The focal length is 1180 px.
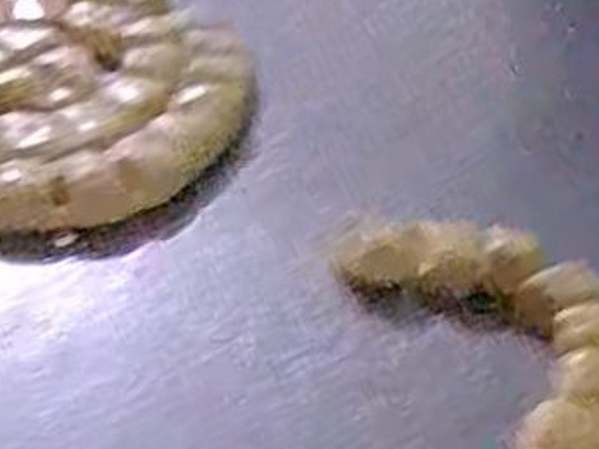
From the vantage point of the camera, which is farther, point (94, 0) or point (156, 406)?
point (94, 0)

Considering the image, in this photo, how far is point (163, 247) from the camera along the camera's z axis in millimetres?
675

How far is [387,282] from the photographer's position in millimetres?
671

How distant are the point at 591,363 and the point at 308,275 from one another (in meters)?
0.16

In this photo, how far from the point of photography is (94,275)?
0.64 meters

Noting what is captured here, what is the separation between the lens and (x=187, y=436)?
0.56 metres

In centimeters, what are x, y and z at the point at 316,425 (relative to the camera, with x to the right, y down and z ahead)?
(0.9, 10.0, 58.5)

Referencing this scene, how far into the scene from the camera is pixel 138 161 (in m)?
0.71

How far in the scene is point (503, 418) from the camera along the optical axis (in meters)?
0.60

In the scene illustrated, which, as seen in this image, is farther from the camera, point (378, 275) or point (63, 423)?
point (378, 275)

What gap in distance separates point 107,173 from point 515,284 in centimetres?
24.6

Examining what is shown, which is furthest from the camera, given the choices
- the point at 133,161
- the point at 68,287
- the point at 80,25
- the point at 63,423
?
the point at 80,25

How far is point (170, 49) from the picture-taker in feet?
2.68

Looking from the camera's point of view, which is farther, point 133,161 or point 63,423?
point 133,161

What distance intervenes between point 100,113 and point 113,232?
10.3 centimetres

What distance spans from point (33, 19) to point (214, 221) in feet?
0.79

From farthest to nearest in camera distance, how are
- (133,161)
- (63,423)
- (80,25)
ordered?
(80,25) > (133,161) > (63,423)

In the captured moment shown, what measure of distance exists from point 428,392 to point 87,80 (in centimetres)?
31.6

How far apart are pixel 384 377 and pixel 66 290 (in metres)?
0.18

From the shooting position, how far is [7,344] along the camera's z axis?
1.939ft

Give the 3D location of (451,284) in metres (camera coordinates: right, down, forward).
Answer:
(0.085, 0.034, 0.665)

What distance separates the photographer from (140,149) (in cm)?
71.9

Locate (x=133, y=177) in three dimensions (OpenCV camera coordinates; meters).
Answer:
(-0.100, -0.029, 0.705)
